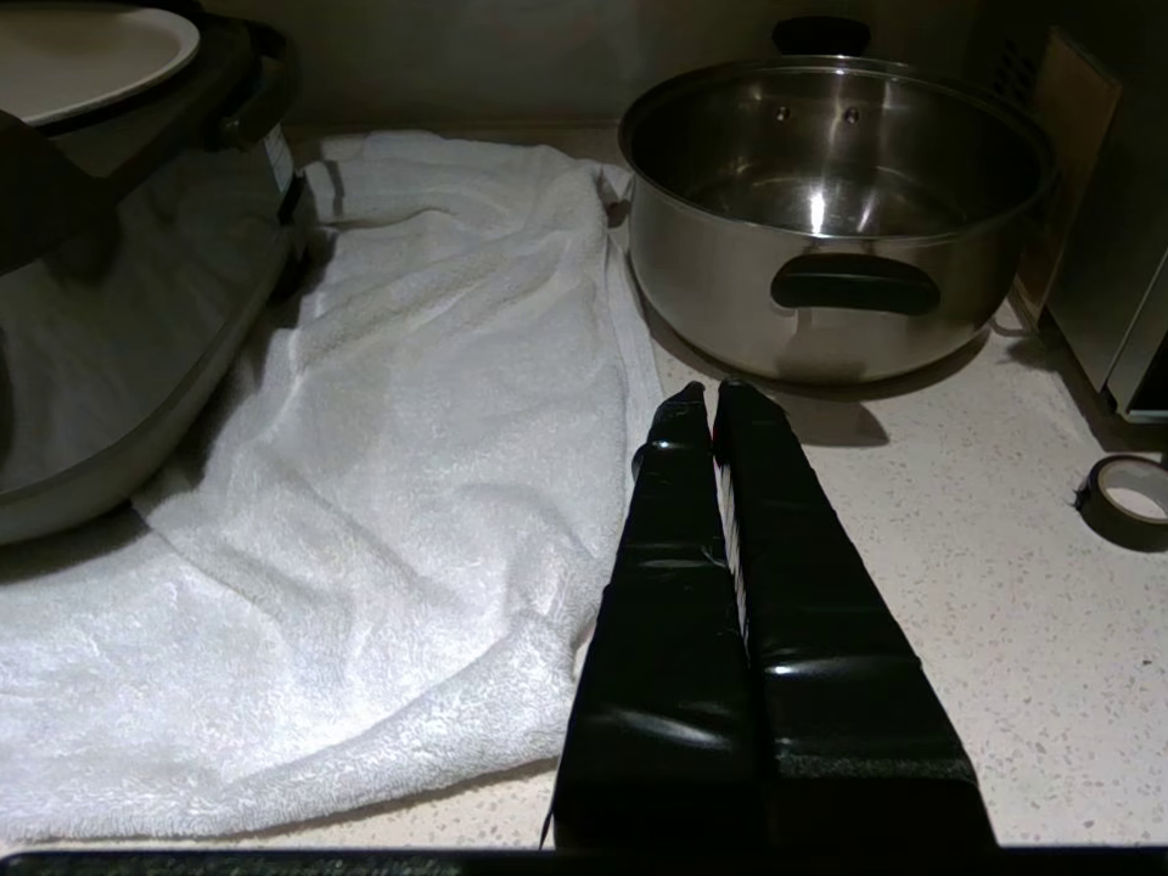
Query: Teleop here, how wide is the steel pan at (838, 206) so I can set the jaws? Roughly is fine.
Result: About 0.21 m.
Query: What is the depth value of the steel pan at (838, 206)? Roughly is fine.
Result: About 0.55 m.
